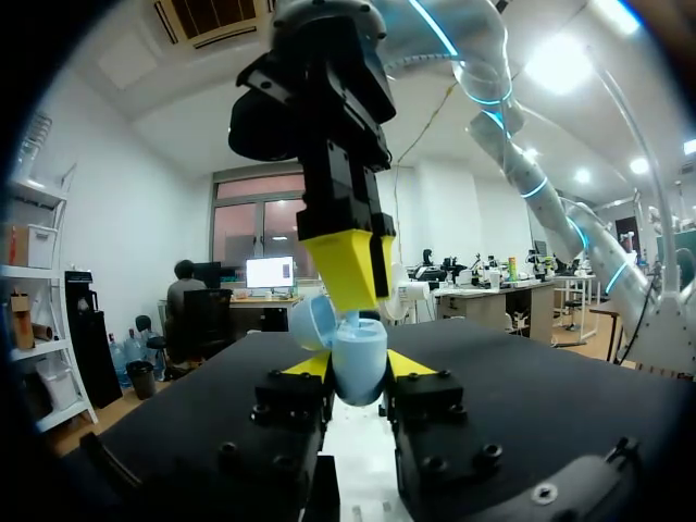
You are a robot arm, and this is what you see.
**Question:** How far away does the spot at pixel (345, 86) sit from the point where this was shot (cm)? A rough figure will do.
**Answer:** 9 centimeters

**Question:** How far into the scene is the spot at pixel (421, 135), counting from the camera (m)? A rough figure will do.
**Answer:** 2.29 meters

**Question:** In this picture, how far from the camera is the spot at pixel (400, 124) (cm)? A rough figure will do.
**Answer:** 212 centimeters

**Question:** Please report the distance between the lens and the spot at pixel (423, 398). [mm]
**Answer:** 70 millimeters

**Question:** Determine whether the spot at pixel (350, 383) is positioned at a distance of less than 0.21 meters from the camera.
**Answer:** yes

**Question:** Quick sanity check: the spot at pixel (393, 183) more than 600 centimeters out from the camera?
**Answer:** no

